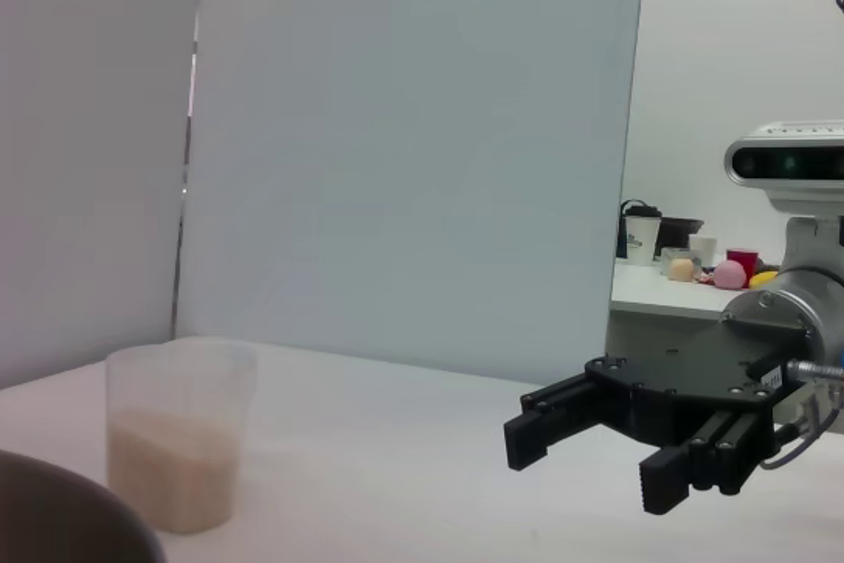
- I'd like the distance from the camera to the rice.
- ~45.7 centimeters
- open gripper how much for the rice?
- ~6.0 centimeters
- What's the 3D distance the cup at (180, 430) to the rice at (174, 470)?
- ~1.9 centimeters
